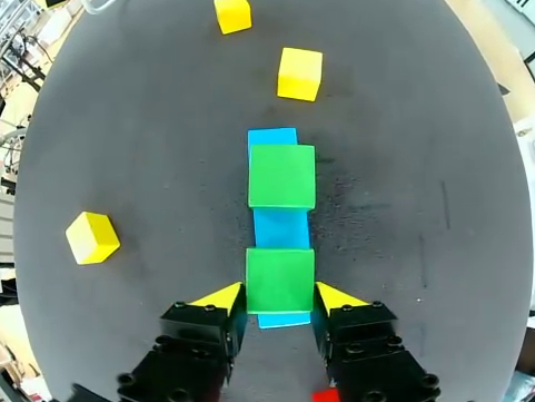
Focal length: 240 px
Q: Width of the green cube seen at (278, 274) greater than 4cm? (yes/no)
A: No.
